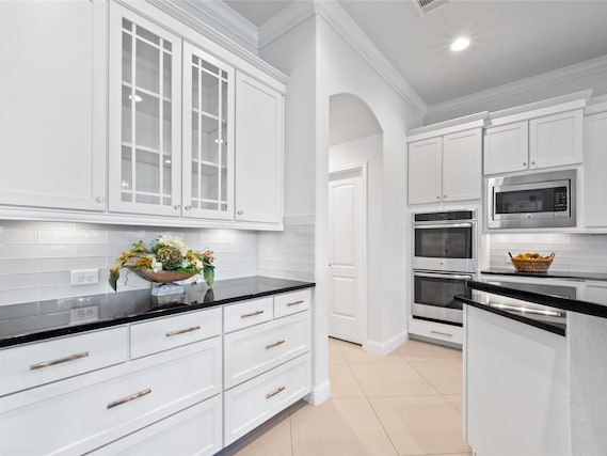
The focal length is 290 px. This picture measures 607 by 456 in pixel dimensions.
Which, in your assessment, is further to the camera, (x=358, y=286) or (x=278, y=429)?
(x=358, y=286)

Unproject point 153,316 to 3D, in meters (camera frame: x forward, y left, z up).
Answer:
(1.27, 0.68, -0.40)

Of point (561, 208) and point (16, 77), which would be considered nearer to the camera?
point (16, 77)

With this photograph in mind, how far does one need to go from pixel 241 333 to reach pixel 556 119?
351cm

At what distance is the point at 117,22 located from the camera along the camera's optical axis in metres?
1.43

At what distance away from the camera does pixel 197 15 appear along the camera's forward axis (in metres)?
2.16

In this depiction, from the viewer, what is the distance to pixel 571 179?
9.44 ft

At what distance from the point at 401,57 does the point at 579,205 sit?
222cm

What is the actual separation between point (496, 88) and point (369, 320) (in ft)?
10.5

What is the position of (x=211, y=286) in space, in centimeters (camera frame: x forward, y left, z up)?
(184, 60, -38)

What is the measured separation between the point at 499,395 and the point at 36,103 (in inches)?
95.8

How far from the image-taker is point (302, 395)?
2080mm

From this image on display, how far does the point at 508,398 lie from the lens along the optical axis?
132 centimetres

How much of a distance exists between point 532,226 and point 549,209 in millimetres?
213

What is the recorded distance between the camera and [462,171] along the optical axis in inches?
129

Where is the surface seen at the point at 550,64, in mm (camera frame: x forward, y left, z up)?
(3207, -2614, 1732)

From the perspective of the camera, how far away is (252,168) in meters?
2.13

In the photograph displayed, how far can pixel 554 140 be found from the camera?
2948mm

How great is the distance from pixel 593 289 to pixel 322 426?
166 centimetres

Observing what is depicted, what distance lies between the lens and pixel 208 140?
1.90 meters

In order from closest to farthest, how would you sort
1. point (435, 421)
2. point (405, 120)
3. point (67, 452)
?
point (67, 452) → point (435, 421) → point (405, 120)

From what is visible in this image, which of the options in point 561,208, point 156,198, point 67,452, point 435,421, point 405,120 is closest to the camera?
point 67,452

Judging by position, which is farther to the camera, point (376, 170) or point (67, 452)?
point (376, 170)
